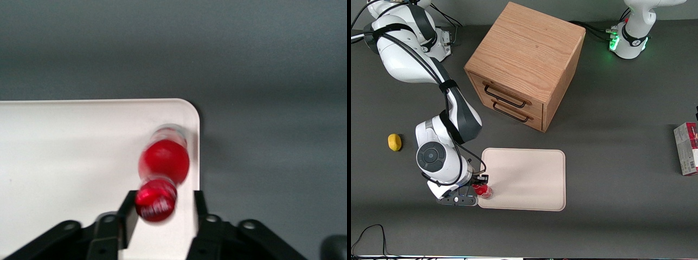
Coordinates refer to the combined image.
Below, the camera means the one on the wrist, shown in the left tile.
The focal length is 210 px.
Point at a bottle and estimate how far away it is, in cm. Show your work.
Position in the image: (163, 162)
Edges: (138, 170), (186, 175)
Apparent size = √((186 − 138)² + (175 − 170)²) = 48 px
Real size ≈ 4.4 cm
Depth = focal length × real size / apparent size = 210 × 4.4 / 48 = 19.3 cm
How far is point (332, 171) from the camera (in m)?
0.308
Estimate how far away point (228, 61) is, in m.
0.299
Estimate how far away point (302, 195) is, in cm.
31.4
